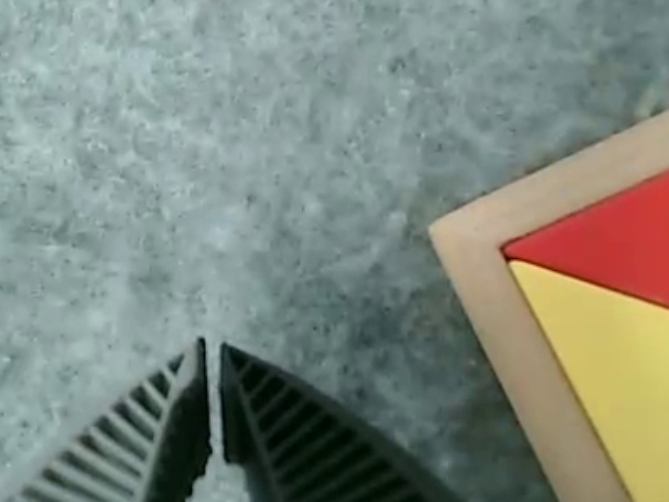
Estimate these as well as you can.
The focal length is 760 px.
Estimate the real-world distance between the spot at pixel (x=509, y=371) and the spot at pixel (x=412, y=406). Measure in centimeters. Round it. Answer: About 2 cm apart.
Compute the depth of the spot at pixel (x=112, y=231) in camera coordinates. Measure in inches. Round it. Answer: The spot at pixel (x=112, y=231) sits about 6 in away.
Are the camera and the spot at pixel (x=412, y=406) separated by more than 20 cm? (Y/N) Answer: N
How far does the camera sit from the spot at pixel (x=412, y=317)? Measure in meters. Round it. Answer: I'd estimate 0.14 m.
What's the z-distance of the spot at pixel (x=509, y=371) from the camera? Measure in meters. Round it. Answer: The spot at pixel (x=509, y=371) sits about 0.13 m away.
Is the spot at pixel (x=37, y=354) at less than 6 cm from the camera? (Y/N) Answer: N
